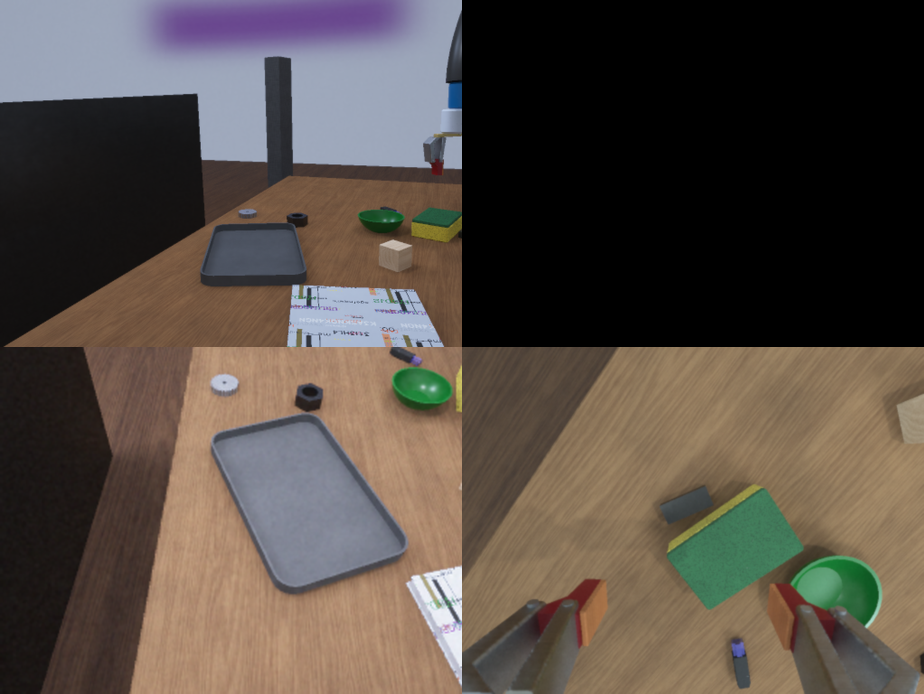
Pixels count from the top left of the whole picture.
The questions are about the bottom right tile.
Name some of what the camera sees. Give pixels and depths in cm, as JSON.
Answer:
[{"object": "bowl", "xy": [840, 586], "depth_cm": 27.0}, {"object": "sponge", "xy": [733, 546], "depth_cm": 22.6}, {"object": "block", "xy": [686, 504], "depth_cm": 23.9}, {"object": "plug", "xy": [740, 663], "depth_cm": 27.8}]

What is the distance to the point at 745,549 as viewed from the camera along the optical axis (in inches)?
8.91

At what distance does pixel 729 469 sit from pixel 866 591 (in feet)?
0.566

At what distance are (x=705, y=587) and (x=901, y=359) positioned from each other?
0.827 ft

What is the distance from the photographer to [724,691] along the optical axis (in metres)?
0.301

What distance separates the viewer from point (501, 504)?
901 mm

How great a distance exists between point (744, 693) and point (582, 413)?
0.330 meters

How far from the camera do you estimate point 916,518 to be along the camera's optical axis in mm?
259

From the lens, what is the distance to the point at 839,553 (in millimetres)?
266

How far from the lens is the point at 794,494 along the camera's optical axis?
251mm

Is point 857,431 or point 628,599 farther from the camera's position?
point 628,599

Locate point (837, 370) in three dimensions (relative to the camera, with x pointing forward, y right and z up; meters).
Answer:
(0.228, 0.121, 0.125)

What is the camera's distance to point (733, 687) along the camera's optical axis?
300 millimetres

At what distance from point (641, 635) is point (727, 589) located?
0.373 feet

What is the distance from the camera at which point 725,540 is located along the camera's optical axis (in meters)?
0.224

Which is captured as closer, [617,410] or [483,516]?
[617,410]

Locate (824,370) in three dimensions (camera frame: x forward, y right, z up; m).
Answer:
(0.227, 0.110, 0.125)

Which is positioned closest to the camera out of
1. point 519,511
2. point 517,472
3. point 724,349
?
point 724,349
